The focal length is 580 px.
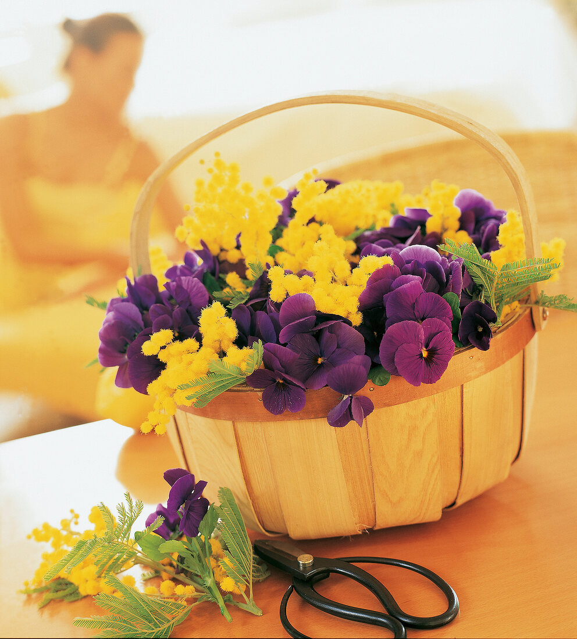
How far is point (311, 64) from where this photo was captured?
1707 millimetres

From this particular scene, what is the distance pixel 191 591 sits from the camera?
0.50 meters

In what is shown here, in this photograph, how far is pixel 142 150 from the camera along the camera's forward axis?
1676 millimetres

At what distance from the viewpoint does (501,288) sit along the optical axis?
524mm

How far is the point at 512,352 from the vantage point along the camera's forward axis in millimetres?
540

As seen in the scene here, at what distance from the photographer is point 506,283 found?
0.52m

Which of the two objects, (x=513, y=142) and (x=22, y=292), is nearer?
(x=513, y=142)

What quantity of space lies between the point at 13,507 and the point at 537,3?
6.65 feet

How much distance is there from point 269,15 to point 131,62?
0.41 metres

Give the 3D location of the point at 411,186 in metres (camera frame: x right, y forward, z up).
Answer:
(0.25, 1.19, 0.27)

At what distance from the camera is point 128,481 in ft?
2.46

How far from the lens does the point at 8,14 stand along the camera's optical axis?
145 cm

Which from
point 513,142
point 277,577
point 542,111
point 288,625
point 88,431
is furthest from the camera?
point 542,111

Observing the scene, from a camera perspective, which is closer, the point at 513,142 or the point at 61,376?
the point at 513,142

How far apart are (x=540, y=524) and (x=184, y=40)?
1.53 meters

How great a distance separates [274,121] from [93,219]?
1.99 feet

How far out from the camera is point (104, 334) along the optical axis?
56 centimetres

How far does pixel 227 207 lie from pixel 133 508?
0.32 metres

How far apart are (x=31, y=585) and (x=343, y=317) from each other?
0.41 meters

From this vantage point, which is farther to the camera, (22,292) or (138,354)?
(22,292)

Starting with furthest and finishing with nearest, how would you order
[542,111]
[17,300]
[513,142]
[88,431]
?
1. [542,111]
2. [17,300]
3. [513,142]
4. [88,431]

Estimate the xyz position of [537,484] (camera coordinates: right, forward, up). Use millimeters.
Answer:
(265, 624, -176)

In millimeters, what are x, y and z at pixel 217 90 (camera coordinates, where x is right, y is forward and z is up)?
(-201, 1667, 652)
